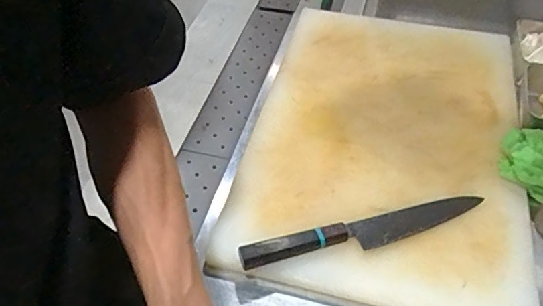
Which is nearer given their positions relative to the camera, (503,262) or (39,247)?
(39,247)

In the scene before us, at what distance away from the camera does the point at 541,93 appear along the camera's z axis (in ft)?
2.741

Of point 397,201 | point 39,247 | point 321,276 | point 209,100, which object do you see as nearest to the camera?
point 39,247

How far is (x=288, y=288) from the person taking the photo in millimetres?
607

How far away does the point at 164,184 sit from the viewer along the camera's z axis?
0.442 metres

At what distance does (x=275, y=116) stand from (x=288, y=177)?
12.7cm

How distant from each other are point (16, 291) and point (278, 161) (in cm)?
43.9

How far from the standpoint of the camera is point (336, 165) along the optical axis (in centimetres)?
71.1

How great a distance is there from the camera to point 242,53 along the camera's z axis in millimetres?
2189

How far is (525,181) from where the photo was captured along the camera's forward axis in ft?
2.226

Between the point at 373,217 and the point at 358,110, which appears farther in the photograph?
the point at 358,110

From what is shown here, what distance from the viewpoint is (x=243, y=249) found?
0.597 m

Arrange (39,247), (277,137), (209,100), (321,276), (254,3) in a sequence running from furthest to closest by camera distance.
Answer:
(254,3), (209,100), (277,137), (321,276), (39,247)

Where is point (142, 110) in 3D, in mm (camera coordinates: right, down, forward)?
(-116, -38, 447)

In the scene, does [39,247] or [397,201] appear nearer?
[39,247]

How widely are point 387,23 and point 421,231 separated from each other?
47.2 cm

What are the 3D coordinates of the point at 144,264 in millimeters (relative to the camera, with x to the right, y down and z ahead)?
(-106, 93, 415)

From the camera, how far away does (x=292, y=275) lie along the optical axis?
614 millimetres

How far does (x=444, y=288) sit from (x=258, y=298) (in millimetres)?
222

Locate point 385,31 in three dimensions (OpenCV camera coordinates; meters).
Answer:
(0.216, -0.231, 0.940)

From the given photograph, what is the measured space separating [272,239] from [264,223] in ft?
0.098

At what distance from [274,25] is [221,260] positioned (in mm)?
1795

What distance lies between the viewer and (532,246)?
62.9 centimetres
